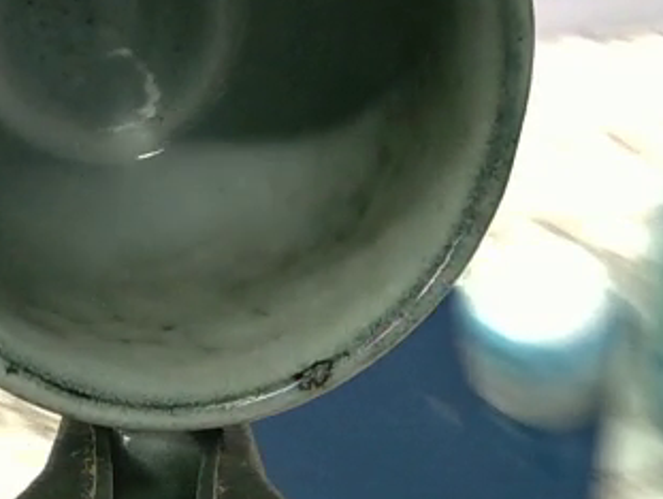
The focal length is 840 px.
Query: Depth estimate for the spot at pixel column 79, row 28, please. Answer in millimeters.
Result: 146 millimeters
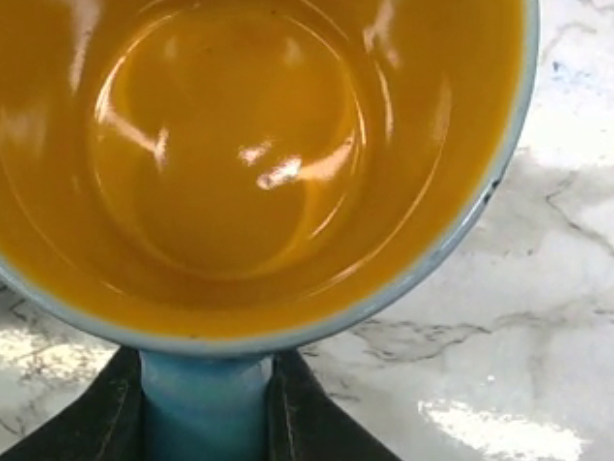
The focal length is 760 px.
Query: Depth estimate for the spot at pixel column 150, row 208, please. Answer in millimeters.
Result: 141 millimeters
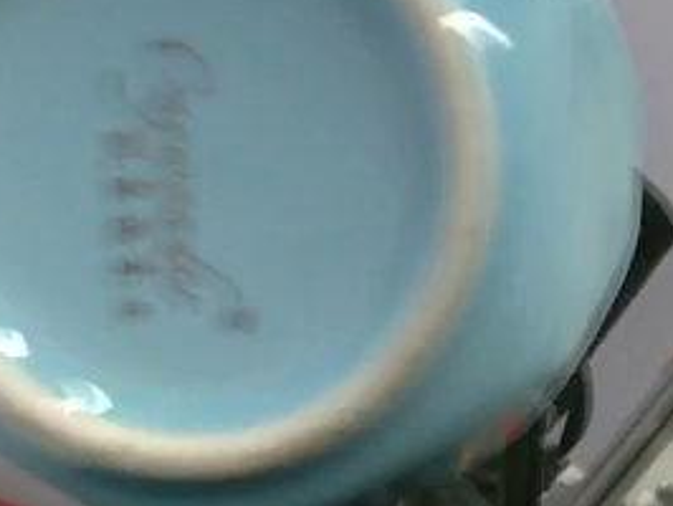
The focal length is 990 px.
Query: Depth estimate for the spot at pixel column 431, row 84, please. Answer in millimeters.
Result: 74 millimeters
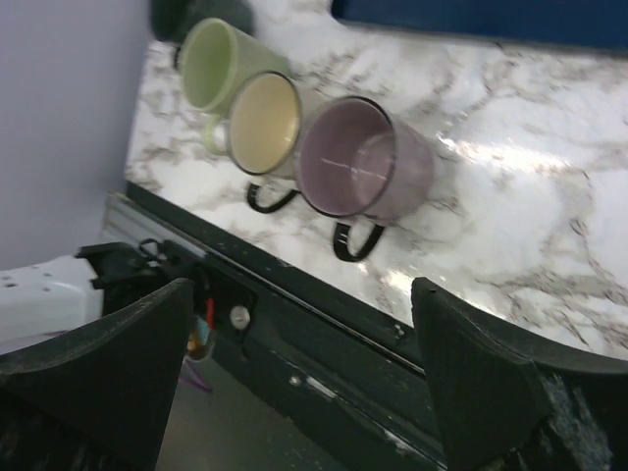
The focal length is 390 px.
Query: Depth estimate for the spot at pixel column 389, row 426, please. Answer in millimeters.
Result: 353 millimeters
